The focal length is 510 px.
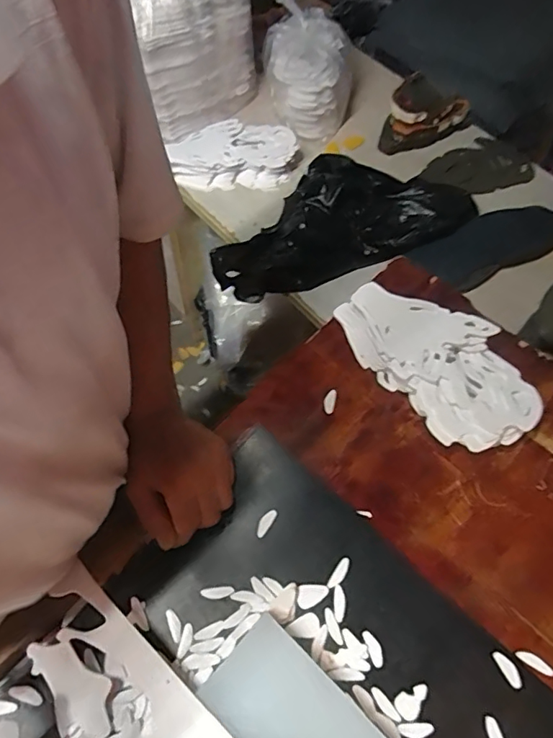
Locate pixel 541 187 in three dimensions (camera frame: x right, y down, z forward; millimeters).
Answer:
(509, -348, 976)

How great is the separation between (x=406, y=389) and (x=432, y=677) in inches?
11.32

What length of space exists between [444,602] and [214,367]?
3.667 ft

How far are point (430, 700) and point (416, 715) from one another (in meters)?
0.017

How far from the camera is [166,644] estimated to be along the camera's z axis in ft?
1.529

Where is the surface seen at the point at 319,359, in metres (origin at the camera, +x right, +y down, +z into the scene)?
(0.053, -0.011, 0.630)

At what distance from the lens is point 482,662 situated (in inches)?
18.31

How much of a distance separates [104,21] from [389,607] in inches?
20.17

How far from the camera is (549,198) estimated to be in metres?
0.955

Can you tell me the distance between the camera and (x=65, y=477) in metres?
0.356

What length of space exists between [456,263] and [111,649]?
78.3 cm

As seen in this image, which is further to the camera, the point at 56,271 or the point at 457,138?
the point at 457,138

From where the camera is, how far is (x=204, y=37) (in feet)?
2.863

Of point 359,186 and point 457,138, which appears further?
point 457,138

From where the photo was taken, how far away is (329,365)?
62.7 centimetres

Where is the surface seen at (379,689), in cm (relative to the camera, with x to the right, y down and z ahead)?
(9.1, 28.5, 45.2)

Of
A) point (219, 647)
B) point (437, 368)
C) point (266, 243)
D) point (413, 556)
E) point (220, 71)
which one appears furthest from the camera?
point (220, 71)

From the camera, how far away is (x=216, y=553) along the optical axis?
0.508 m

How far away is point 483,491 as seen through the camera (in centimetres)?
54.4

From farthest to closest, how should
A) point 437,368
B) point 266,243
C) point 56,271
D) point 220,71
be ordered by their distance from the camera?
point 220,71
point 266,243
point 437,368
point 56,271

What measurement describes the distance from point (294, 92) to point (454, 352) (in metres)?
0.638

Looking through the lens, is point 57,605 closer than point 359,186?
Yes

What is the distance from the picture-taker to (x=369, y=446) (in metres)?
0.565
